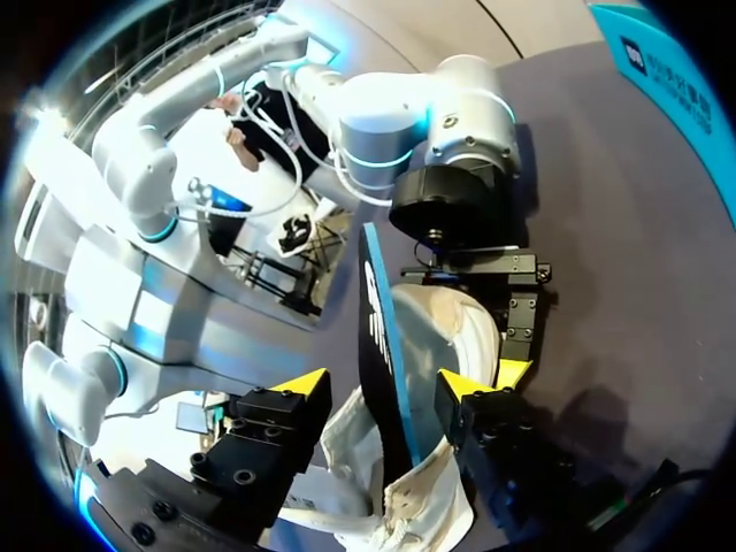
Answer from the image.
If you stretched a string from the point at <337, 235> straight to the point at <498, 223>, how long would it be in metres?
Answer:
2.38 m.
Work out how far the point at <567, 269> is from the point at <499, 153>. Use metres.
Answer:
0.12 m.
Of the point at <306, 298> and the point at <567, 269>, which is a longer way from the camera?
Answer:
The point at <306, 298>.
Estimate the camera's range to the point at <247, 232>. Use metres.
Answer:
2.43 m.
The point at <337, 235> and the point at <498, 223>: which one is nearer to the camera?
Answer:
The point at <498, 223>.
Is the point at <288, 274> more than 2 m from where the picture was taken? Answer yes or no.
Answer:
Yes.
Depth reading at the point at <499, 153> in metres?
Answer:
0.17 m.
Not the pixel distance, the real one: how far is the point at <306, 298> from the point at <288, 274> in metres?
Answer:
0.42 m.
